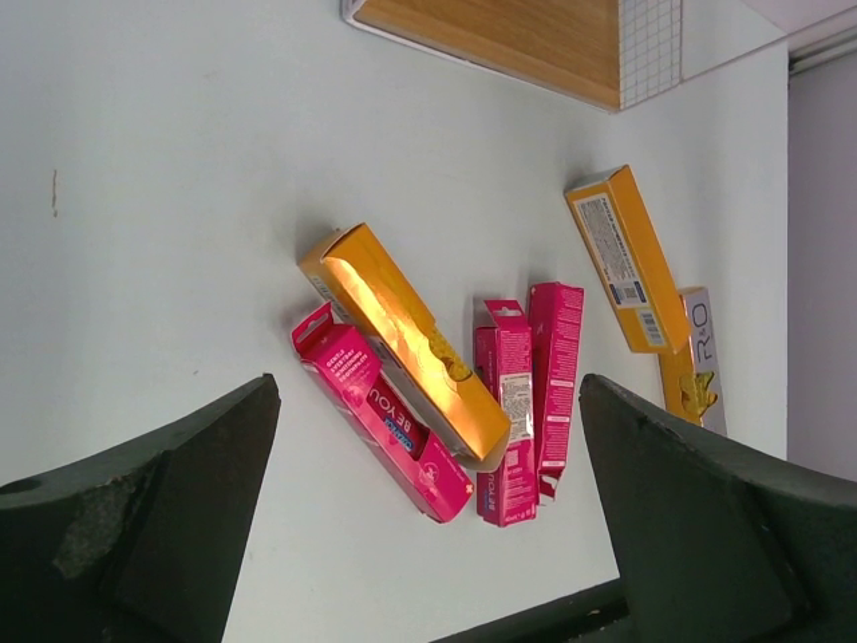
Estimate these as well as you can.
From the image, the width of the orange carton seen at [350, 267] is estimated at 4.8 centimetres.
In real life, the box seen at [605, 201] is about 18.9 centimetres long.
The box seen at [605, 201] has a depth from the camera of 46.8 centimetres.
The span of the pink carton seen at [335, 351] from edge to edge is 3.8 centimetres.
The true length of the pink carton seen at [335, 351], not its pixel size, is 17.7 centimetres.
